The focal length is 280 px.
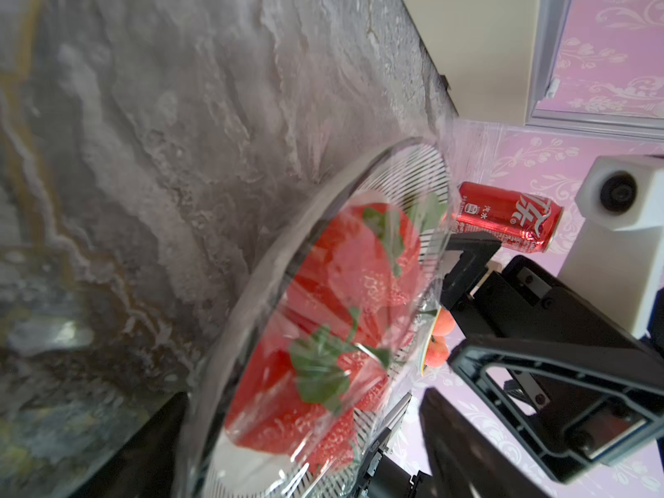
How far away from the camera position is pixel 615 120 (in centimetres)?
67.1

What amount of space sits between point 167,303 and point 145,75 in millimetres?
59

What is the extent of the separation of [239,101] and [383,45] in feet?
0.316

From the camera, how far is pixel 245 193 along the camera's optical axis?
9.6 cm

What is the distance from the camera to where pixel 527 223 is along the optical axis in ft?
1.125

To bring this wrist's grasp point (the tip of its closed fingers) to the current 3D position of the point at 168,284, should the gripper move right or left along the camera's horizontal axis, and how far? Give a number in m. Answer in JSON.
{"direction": "left", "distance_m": 0.042}

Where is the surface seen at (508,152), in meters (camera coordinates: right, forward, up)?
(0.460, 0.776, 0.239)

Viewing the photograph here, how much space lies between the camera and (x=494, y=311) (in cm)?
22.0

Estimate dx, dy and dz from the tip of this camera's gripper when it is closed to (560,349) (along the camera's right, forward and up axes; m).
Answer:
(0.106, 0.034, 0.009)

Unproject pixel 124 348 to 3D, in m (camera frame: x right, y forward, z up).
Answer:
(-0.060, 0.076, -0.027)

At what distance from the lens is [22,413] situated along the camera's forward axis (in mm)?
60

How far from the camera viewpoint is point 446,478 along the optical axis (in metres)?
0.086

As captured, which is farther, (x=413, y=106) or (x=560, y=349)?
(x=413, y=106)

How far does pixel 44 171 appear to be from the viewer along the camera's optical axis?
51 mm

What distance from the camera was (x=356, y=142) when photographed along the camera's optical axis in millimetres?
148

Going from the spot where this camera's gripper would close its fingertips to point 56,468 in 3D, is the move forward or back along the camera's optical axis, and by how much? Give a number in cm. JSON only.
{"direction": "back", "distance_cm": 2.6}

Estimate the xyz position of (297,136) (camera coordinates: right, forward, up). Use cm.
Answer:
(-1.4, 10.9, 4.2)

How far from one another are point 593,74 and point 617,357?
2.324ft

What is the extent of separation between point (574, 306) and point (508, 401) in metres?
0.073

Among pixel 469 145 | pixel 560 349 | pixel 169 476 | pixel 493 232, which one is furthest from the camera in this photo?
pixel 469 145

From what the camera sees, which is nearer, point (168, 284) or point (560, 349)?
point (168, 284)

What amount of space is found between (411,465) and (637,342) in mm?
778

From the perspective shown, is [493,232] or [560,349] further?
[493,232]

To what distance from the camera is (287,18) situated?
0.089 m

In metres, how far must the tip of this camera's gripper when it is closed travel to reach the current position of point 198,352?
0.043

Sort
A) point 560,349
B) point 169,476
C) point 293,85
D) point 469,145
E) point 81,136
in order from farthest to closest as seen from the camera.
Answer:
point 469,145, point 560,349, point 293,85, point 169,476, point 81,136

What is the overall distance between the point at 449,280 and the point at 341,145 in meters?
0.151
